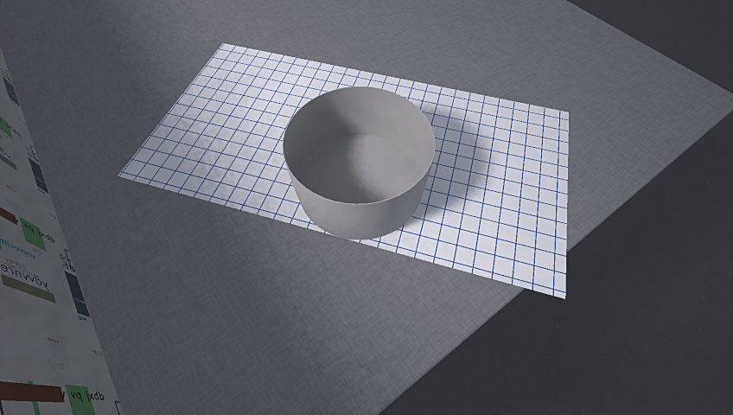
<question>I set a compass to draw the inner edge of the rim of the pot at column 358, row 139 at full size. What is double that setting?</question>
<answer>Approx. 7 inches.</answer>
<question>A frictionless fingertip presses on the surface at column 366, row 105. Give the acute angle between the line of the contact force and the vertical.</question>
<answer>Approx. 89 deg.</answer>
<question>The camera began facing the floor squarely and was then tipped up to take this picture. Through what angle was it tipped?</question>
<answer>Approx. 30 deg.</answer>
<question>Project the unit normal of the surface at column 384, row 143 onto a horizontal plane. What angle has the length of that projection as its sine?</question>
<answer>Approx. 1 deg.</answer>
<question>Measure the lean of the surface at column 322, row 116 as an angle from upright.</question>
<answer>Approx. 1 deg.</answer>
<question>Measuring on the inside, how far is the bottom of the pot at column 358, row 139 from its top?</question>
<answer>Approx. 4 inches.</answer>
